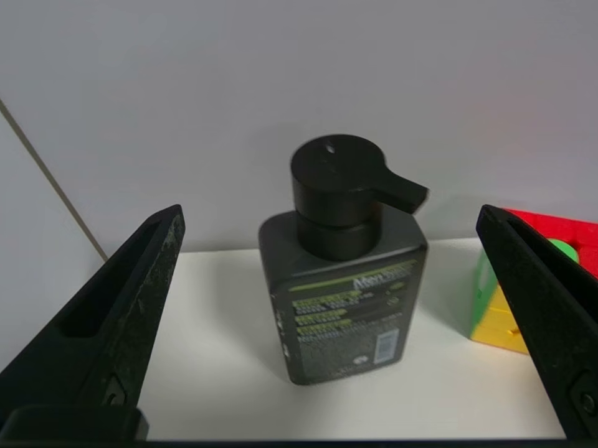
From the spot at pixel column 355, row 241, how far is the spot at pixel column 587, row 118? Use inches. 6.7 in.
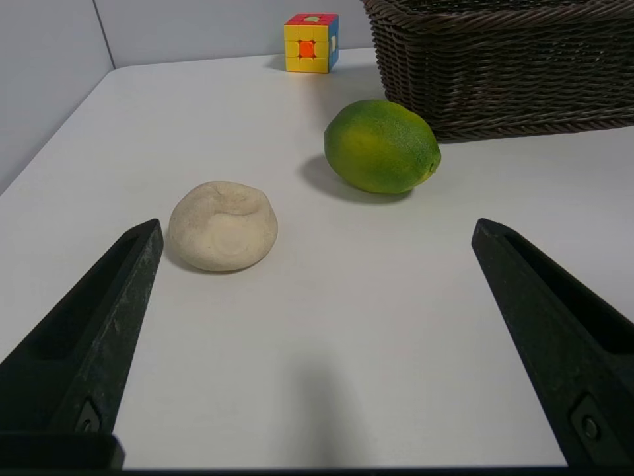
From the spot at pixel column 286, row 120, how far is the spot at pixel column 268, row 145? Use inches. 2.2 in.
